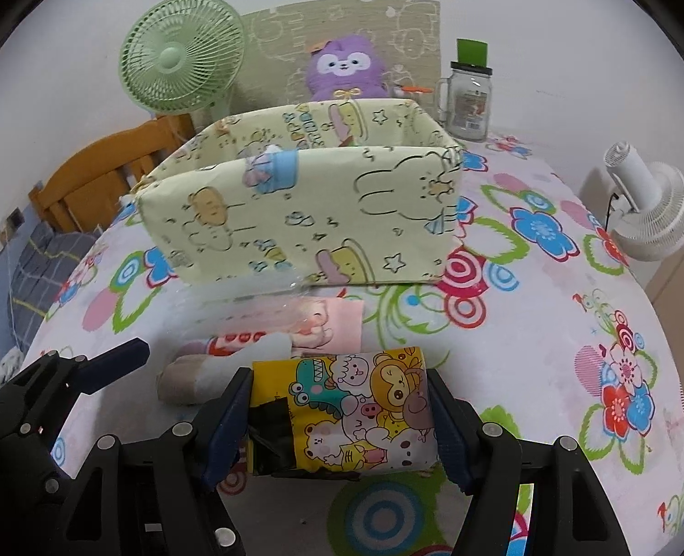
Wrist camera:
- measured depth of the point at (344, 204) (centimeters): 14.2
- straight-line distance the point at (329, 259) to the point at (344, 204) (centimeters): 4.0
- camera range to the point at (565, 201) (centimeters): 27.0
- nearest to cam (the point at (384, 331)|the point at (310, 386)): point at (310, 386)
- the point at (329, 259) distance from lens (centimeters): 17.1
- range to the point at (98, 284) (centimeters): 23.3
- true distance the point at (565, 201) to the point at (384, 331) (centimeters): 31.6
